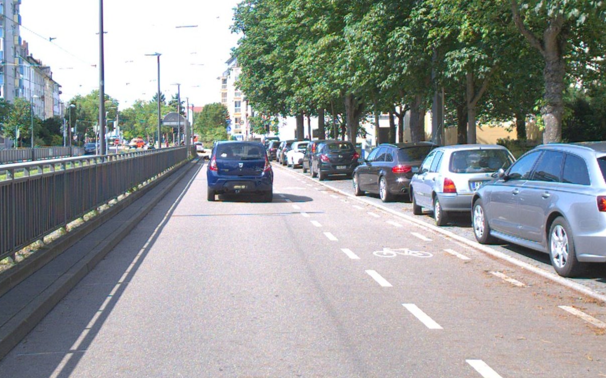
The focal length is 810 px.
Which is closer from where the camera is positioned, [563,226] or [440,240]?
[563,226]

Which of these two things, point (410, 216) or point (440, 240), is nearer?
point (440, 240)

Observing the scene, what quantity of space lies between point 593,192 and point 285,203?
11.6m

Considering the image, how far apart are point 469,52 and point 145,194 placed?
10627mm

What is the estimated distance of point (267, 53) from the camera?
60.8 metres

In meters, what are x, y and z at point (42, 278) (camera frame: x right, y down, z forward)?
(-2.61, 0.86, 8.01)

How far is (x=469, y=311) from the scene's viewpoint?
7574mm

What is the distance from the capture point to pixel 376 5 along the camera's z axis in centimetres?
2643

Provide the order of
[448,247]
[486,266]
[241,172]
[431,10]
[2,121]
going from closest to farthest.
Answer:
[486,266] < [448,247] < [241,172] < [431,10] < [2,121]

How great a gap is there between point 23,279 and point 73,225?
4.11 meters

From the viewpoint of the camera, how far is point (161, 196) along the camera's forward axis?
20640 mm

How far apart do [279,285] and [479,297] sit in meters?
2.06

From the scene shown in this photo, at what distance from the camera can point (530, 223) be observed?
10.5 m

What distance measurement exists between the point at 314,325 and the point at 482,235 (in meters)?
6.23

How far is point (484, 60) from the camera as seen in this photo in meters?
24.8

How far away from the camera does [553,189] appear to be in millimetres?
9947

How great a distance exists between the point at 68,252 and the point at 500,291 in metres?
5.11

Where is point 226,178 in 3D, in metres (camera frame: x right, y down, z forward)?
(-1.89, -0.24, 19.79)

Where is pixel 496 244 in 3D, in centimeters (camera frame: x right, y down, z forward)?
(283, 77, 1224)

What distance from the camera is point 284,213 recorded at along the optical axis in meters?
17.2

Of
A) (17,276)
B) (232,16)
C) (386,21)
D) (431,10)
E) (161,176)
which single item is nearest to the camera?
(17,276)

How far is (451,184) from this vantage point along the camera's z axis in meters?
14.7

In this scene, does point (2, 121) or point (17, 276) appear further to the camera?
point (2, 121)
